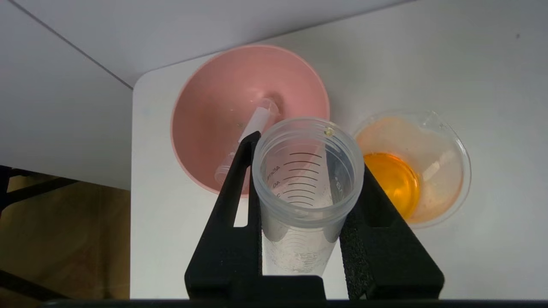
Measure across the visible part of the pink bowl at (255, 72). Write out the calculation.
Physical span: about 14.9 cm
Edges: (174, 152), (307, 63)
Apparent span = sqrt((307 - 174)^2 + (152 - 63)^2) = 160 px
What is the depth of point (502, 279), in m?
0.243
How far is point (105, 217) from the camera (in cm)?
112.7
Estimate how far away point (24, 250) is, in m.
1.166
